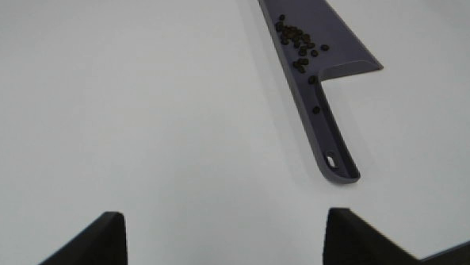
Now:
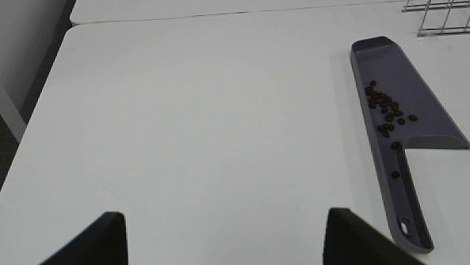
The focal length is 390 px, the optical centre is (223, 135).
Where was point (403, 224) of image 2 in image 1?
[329, 158]
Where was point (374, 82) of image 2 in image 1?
[283, 16]
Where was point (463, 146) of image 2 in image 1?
[374, 68]
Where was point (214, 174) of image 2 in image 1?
[134, 147]
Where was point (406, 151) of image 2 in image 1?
[323, 83]
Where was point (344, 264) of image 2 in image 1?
on the gripper
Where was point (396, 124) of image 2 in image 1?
[310, 58]
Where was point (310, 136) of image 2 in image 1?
[228, 85]
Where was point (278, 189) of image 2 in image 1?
[205, 149]
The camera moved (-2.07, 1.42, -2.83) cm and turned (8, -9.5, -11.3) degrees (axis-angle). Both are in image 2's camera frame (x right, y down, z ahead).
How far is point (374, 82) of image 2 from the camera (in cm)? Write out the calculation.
Same point in image 1: (283, 16)
Lens distortion: small
Without the rotation = (283, 16) rotated by (-8, 9.5, 11.3) degrees = (366, 90)
Shift in x = 366 − 374 = -8 px, too small to triangulate
Depth ≈ 54.0 cm
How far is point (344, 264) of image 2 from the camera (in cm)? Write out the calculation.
Same point in image 1: it moves with the camera, so can't triangulate
Depth ≈ 10.5 cm
